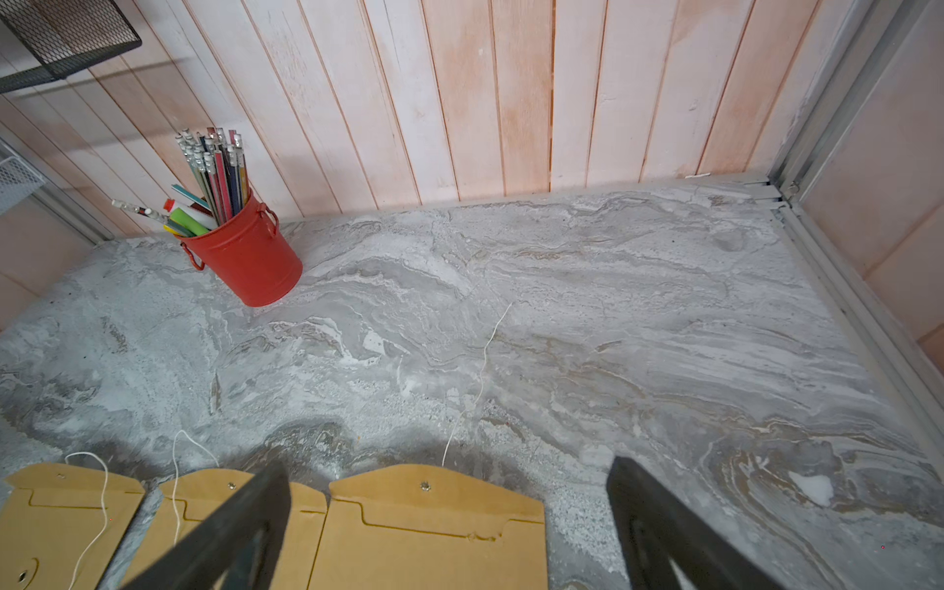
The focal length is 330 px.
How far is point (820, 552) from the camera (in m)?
0.199
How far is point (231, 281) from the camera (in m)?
0.407
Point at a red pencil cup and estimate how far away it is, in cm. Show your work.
Pixel: (247, 252)
Opposite edges: (224, 223), (272, 302)
Size in the image = √((272 − 224)² + (302 − 223)²) = 92 px
Physical size ≈ 10.9 cm
Distance = focal length × physical size ÷ size in the image = 330 × 10.9 ÷ 92 = 39.1 cm
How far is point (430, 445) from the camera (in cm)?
29.0
